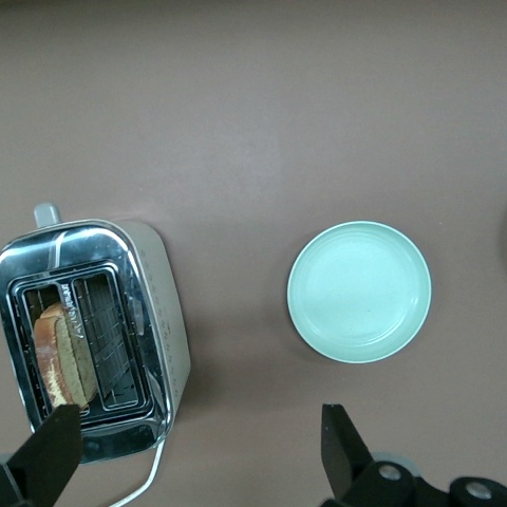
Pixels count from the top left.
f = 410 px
**To centre the mint-green plate at pixel column 359, row 280 in the next shot, should the wrist yaw right or left?**
Right

**Would the toaster be cut away before the middle if you cropped the photo bit by bit from its left side?**
Yes

